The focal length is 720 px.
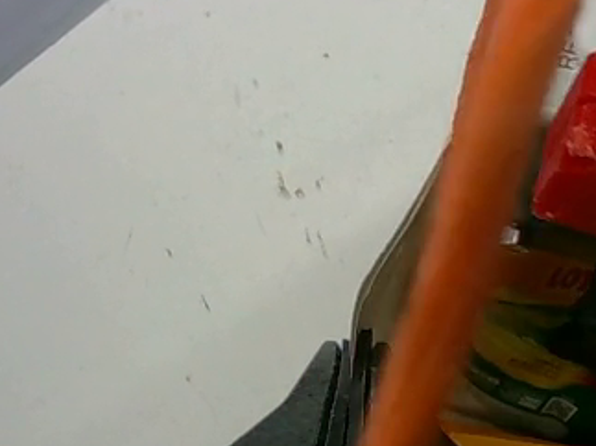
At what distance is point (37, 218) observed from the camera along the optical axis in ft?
1.911

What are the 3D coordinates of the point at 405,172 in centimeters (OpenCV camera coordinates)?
(6.8, -3.2, 45.6)

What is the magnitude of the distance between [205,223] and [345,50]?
0.502 feet

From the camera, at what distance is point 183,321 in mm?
499

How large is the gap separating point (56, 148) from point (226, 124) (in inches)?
5.99

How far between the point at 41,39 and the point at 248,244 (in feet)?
0.924

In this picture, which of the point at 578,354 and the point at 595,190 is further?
the point at 578,354

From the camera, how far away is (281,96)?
512 mm

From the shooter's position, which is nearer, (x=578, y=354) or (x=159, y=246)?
(x=578, y=354)

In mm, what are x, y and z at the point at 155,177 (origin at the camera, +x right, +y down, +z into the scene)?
(-101, -32, 542)

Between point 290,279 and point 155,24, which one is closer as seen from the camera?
point 290,279

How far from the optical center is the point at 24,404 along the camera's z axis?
0.543m

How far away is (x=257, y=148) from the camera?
51.0 cm

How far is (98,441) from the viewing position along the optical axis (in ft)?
1.659

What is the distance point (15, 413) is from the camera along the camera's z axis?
1.786ft

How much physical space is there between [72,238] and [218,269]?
13.2cm

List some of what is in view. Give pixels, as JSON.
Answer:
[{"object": "orange string handle", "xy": [489, 176]}]

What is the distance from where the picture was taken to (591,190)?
0.086 metres
